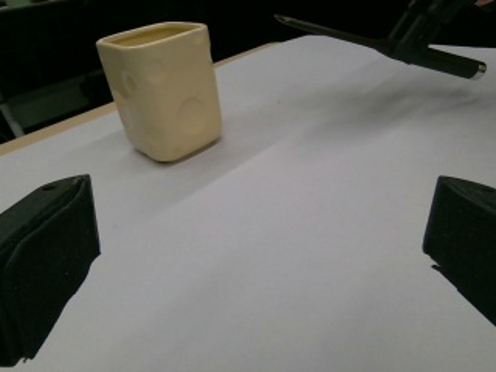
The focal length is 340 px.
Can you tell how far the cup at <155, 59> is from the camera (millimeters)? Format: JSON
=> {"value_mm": 268}
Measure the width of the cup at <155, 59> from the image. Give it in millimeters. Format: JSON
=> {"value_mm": 96}
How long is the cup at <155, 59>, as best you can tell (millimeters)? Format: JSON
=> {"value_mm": 134}
